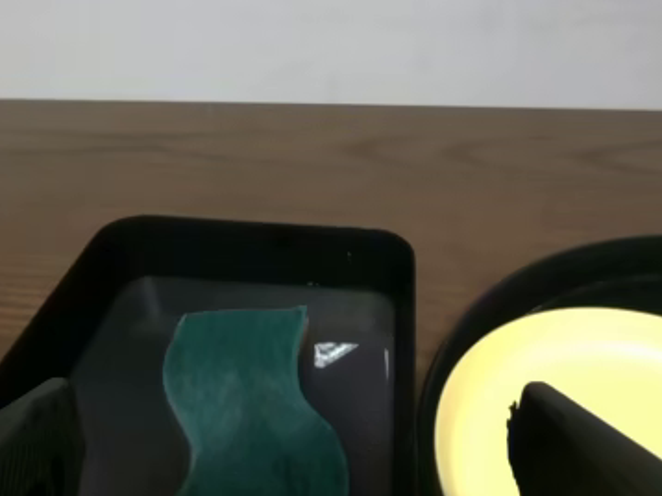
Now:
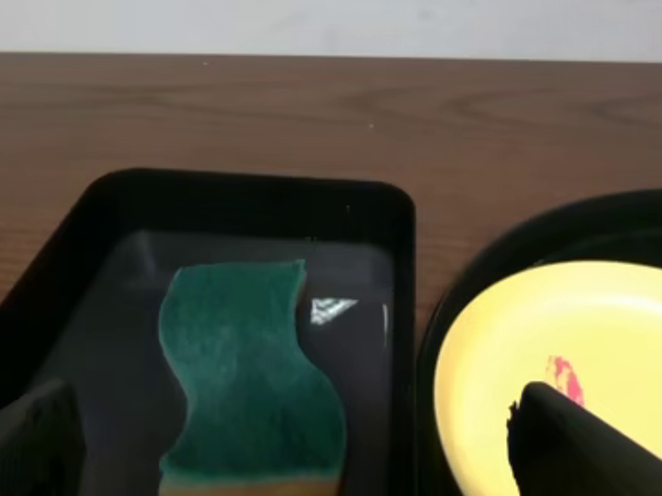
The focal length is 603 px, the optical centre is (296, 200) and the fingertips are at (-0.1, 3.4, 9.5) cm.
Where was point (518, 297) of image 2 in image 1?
[518, 343]
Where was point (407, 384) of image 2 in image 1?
[408, 433]
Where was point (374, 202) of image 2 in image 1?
[374, 249]
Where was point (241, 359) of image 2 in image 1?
[245, 405]
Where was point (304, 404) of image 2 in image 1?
[306, 451]
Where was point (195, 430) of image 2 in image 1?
[199, 477]
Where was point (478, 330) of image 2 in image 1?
[478, 376]
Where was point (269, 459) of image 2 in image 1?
out of view
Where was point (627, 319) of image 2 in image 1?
[626, 365]
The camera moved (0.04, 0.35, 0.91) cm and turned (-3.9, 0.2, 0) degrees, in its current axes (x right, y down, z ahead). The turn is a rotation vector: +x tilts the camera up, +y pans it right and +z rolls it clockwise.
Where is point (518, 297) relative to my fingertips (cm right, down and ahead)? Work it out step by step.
In image 1: (518, 343)
Lens distortion: small
Corrected for the turn = (518, 343) rotated by (3.9, -0.2, 0) degrees = (513, 300)
Shift in x = 513 − 518 = -5 px, too small to triangulate
Depth ≈ 29.4 cm
Right of the camera = (x − centre x) × depth / focal length = (518 − 296) × 29.4 / 603 = 10.8 cm
Down from the camera = (y − centre y) × depth / focal length = (297 − 200) × 29.4 / 603 = 4.7 cm
From the fingertips = (right, down, depth) − fingertips = (10.8, 4.7, 29.4) − (-0.1, 3.4, 9.5) = (10.9, 1.3, 19.9) cm
Between the fingers? no
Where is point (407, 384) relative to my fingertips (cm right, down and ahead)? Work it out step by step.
In image 1: (408, 433)
Lens distortion: small
Corrected for the turn = (408, 433) rotated by (3.9, -0.2, 0) degrees = (403, 387)
Shift in x = 403 − 407 = -4 px, too small to triangulate
Depth ≈ 26.1 cm
Right of the camera = (x − centre x) × depth / focal length = (407 − 296) × 26.1 / 603 = 4.8 cm
Down from the camera = (y − centre y) × depth / focal length = (384 − 200) × 26.1 / 603 = 8.0 cm
From the fingertips = (right, down, depth) − fingertips = (4.8, 8.0, 26.1) − (-0.1, 3.4, 9.5) = (4.9, 4.6, 16.6) cm
Between the fingers? no
